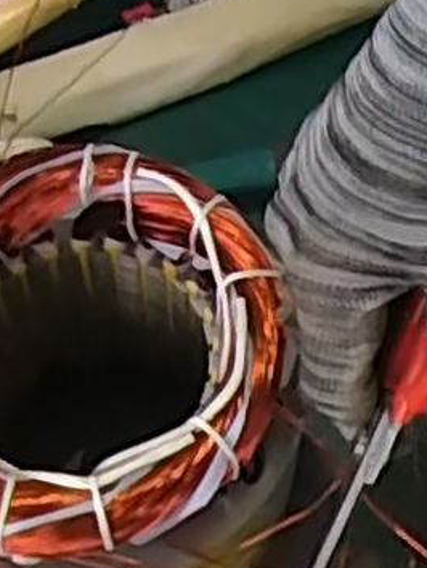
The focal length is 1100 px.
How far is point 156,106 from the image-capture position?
57.6 centimetres

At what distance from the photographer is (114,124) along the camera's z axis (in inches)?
22.47

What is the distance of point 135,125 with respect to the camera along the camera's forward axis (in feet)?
1.884

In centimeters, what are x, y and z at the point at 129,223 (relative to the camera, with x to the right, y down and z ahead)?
(-2.9, -2.1, 39.0)

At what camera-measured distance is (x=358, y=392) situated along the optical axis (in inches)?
13.01

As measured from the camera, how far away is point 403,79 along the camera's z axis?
0.948ft

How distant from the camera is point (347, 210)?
0.299m

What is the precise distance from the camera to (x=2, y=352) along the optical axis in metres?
0.465

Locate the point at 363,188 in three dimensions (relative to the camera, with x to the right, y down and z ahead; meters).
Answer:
(0.041, -0.026, 0.296)

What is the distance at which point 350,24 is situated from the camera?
1.924 feet

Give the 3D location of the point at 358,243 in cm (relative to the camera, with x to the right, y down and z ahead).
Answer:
(4.0, -1.1, 29.9)

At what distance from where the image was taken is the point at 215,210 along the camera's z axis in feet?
1.212
